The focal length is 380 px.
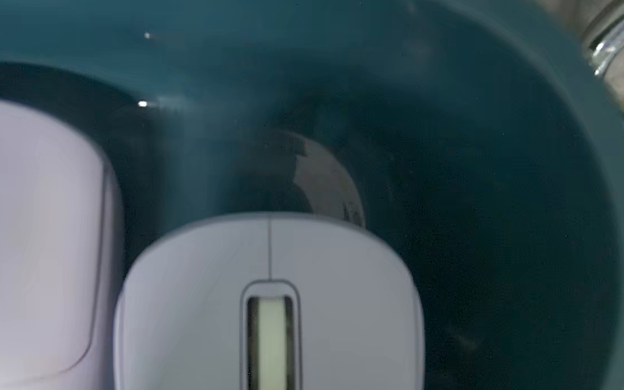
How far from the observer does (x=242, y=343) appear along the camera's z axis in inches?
2.61

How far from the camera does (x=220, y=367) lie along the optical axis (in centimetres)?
6.5

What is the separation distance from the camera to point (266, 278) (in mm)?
69

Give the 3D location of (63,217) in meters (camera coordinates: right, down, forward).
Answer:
(-0.049, 0.004, 0.070)

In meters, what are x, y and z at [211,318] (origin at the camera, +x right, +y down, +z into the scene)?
(-0.019, 0.021, 0.067)

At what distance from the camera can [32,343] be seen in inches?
2.56

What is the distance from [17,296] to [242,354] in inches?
1.74

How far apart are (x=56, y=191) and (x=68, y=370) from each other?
0.034 m

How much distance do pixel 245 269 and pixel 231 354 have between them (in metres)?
0.015

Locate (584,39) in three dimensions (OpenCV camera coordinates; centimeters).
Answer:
(7.9, -4.2, 13.0)

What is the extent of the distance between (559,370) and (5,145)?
0.109 m

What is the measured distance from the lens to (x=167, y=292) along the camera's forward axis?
6.7 centimetres

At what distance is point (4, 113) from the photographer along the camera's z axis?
6.7 cm

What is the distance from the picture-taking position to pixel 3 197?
0.065 m

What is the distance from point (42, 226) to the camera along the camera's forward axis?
0.222ft

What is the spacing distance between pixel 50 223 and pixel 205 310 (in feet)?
0.114

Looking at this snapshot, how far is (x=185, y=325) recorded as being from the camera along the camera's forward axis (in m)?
0.066

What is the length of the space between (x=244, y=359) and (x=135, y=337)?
0.82 inches
